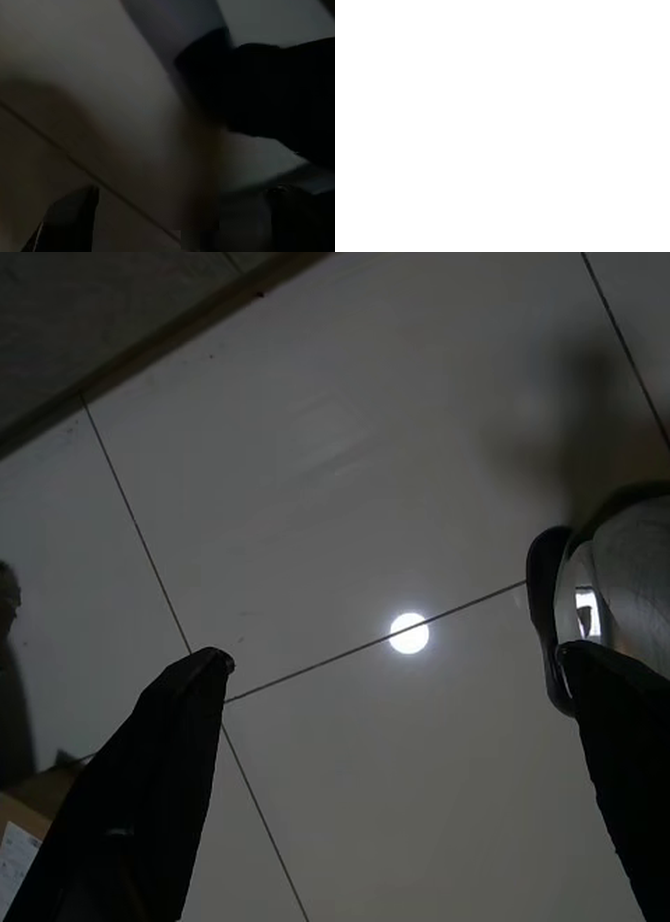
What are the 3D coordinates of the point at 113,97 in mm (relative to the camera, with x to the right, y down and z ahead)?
(-68, -37, 611)

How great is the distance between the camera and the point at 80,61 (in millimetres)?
586

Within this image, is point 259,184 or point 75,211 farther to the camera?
point 259,184

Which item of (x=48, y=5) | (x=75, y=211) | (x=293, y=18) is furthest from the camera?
(x=293, y=18)

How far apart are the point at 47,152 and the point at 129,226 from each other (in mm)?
161

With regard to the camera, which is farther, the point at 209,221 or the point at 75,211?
the point at 209,221

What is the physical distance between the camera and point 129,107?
62.2cm

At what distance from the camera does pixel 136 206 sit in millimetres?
668

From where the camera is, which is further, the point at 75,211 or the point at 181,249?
the point at 181,249

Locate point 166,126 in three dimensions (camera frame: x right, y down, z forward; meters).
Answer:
(-0.001, -0.001, 0.648)

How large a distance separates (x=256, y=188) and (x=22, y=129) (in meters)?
0.36

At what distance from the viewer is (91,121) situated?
1.997 feet

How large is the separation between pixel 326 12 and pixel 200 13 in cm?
20.3

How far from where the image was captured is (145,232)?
68.6 cm

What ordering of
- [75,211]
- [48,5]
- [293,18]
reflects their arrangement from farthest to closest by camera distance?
[293,18]
[48,5]
[75,211]

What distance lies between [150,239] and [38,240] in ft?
2.04

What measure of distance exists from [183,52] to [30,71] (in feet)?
0.60

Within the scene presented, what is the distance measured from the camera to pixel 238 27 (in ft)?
2.16

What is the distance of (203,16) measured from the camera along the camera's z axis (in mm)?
584

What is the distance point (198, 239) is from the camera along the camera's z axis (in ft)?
2.37

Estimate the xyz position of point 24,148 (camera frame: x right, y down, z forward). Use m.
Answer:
(-0.176, 0.028, 0.590)

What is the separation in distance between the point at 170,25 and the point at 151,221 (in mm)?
275

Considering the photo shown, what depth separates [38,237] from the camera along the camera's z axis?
0.09 meters
